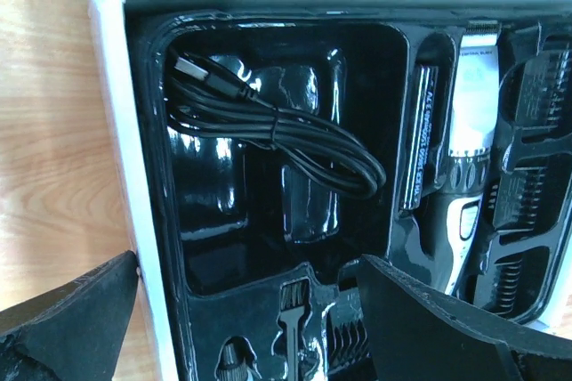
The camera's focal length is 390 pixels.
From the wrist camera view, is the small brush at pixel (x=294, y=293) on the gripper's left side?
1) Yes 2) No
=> 2) No
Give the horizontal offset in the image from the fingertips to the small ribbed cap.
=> left: 0.6 cm
